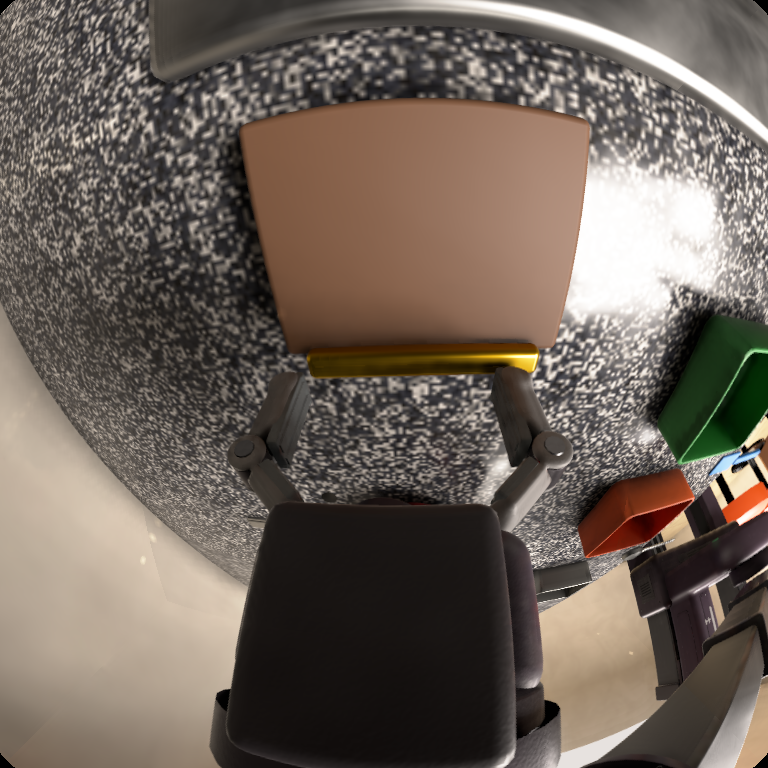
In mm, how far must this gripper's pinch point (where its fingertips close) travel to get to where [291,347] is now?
45

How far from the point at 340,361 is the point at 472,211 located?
0.228ft

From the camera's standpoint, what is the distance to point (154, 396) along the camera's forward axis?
184mm

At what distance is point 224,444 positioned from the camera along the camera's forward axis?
21.1 cm

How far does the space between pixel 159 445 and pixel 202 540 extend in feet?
0.778

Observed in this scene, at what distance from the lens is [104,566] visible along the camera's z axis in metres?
0.226

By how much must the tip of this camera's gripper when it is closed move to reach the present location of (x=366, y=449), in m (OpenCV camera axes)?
(-0.017, 0.042, 0.084)

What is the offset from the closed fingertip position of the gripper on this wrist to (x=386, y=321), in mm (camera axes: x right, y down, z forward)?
(-5, -22, -6)

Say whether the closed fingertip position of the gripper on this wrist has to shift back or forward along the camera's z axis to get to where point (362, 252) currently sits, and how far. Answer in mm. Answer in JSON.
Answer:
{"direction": "back", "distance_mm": 23}

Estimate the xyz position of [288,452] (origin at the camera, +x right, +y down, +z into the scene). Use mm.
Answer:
(-31, 22, 101)

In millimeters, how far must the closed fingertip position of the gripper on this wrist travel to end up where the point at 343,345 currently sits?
26

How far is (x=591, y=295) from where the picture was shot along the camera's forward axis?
0.127 metres

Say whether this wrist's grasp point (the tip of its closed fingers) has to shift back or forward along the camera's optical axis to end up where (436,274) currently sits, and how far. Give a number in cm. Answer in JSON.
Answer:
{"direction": "back", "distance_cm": 1.9}

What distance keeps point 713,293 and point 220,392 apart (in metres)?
0.306

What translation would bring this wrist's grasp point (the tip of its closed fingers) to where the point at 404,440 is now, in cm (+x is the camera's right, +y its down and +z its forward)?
(0.7, 3.5, 7.6)

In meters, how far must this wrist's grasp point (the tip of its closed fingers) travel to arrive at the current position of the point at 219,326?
0.098

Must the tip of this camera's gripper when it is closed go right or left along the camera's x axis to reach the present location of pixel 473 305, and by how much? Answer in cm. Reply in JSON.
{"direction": "right", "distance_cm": 2.6}

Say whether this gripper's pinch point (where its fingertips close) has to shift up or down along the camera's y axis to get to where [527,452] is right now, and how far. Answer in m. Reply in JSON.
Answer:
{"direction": "down", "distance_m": 0.022}

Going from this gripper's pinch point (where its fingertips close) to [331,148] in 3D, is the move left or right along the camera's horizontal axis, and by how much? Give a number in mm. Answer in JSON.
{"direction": "left", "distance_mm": 21}

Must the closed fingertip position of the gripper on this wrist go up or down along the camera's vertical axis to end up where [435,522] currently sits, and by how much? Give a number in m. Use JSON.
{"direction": "down", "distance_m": 0.017}
